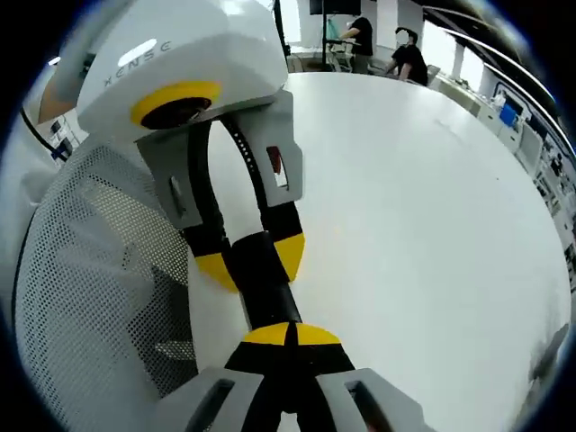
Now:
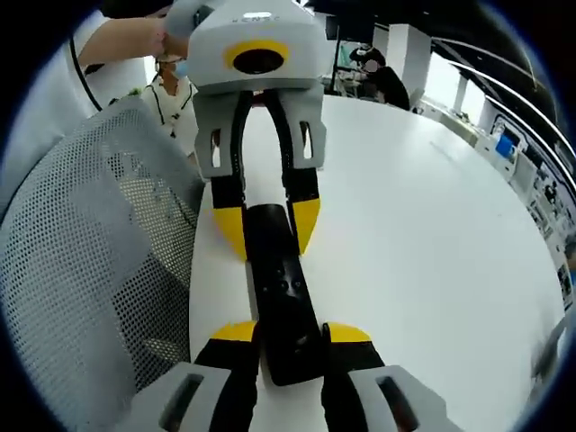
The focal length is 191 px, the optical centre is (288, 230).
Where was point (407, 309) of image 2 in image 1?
[402, 328]
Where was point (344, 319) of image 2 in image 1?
hidden
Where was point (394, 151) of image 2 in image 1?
[395, 135]
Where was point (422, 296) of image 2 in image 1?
[419, 313]
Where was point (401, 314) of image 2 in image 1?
[396, 334]
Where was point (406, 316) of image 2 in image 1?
[400, 336]
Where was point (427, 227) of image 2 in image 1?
[430, 230]
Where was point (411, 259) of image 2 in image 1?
[411, 273]
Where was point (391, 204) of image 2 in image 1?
[391, 206]
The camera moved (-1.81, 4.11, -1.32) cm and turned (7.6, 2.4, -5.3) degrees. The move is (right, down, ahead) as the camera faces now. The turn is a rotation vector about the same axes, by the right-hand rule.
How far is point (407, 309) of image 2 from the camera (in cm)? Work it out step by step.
Same point in image 1: (402, 328)
Lens distortion: too large to triangulate
Depth by eye ≈ 12.9 cm
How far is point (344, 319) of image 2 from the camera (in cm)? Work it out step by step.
Same point in image 1: hidden, so can't triangulate
Depth by eye ≈ 12.7 cm
